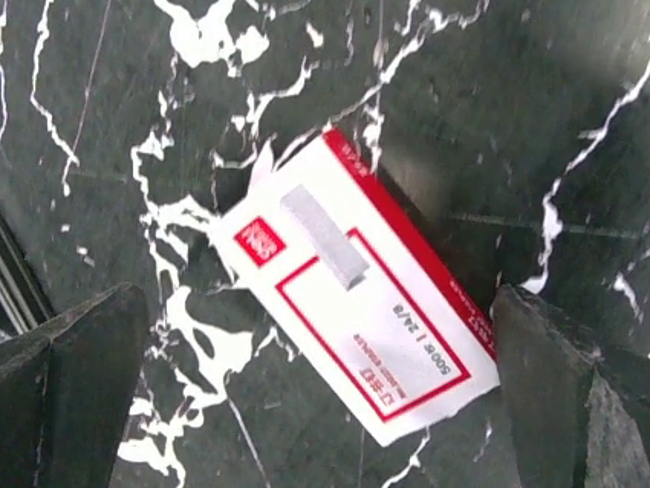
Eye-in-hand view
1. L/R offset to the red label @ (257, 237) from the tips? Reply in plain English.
It's 14 millimetres to the left.
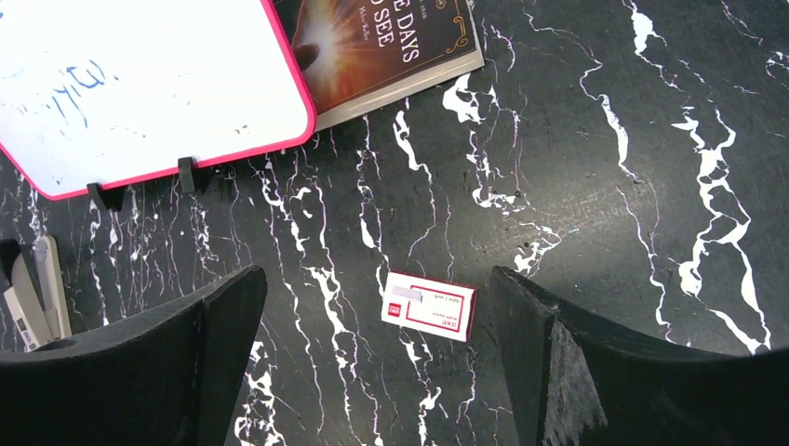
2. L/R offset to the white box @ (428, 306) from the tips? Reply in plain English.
It's 33 millimetres to the right.
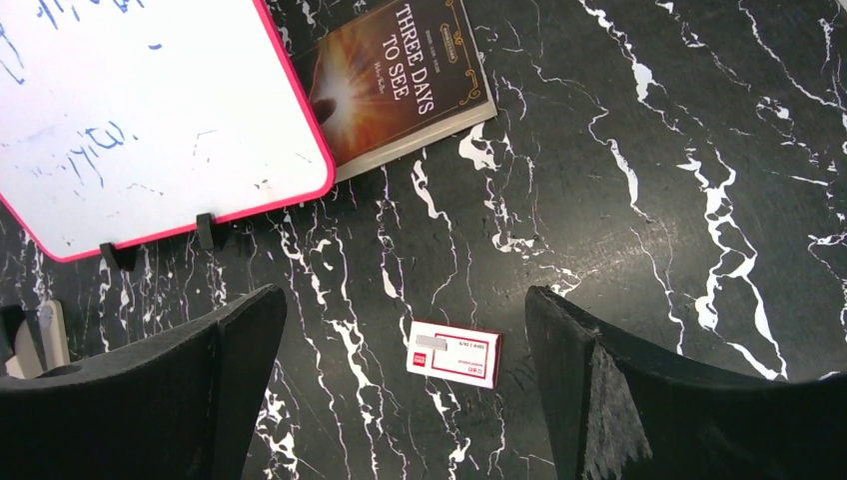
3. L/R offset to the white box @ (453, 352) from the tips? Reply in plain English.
It's 31 millimetres to the right.
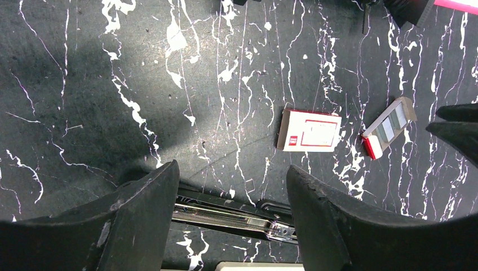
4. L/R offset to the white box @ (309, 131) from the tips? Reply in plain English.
It's 77 millimetres to the right.
